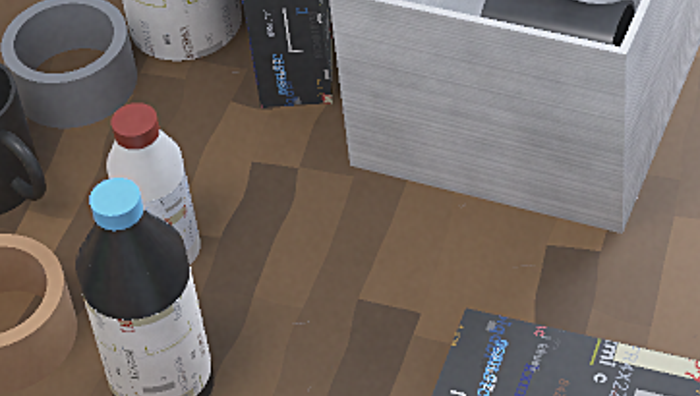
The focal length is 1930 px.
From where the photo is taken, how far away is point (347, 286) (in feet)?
4.297

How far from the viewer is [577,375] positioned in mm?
1218

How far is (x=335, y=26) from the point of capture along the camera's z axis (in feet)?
4.197

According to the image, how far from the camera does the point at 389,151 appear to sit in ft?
4.443

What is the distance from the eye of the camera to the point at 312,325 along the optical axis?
4.233ft

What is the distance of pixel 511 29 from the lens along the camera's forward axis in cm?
121.7

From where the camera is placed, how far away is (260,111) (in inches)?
56.18

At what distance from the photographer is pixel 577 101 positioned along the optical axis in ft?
4.074
